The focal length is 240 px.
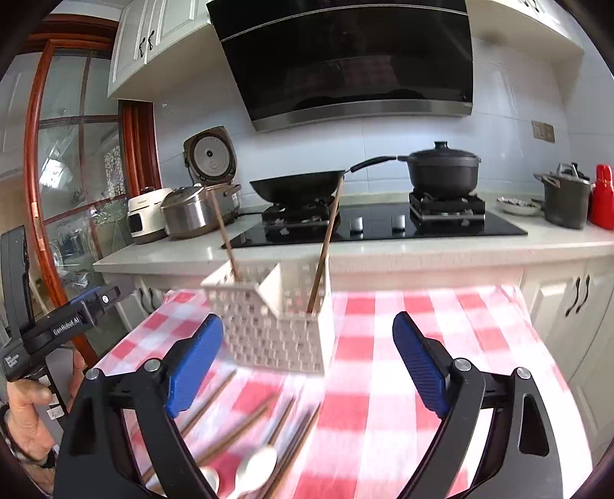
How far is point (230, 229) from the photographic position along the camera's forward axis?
83.1 centimetres

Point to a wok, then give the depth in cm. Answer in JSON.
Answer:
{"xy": [299, 186], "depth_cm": 62.9}

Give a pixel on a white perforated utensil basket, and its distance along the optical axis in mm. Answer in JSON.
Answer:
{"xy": [276, 330], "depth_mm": 269}

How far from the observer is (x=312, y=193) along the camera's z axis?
657mm

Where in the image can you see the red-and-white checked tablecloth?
(422, 326)

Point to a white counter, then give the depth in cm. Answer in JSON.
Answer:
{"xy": [173, 253], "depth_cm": 65.3}

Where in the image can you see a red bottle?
[603,196]

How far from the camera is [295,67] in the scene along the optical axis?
65.4 cm

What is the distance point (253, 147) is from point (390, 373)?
104.3 centimetres

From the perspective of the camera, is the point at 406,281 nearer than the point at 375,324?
No

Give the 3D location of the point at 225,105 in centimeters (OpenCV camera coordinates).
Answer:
(-40.5, -72.5, 94.4)

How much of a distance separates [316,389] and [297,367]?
0.038m

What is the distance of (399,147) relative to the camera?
0.857 meters

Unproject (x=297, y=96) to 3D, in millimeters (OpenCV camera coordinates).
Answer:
(-41, -590, 750)

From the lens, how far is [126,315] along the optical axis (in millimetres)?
833

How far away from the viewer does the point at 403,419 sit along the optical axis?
0.202 meters

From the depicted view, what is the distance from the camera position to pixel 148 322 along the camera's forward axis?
0.460 metres

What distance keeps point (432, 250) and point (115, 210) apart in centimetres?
167.2

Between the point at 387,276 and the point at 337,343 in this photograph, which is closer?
the point at 337,343

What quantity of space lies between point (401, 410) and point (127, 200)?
63.26 inches

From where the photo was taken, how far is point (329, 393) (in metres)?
0.261

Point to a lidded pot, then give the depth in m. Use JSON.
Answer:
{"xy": [441, 169], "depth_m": 0.523}

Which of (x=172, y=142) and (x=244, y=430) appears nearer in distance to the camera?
(x=244, y=430)
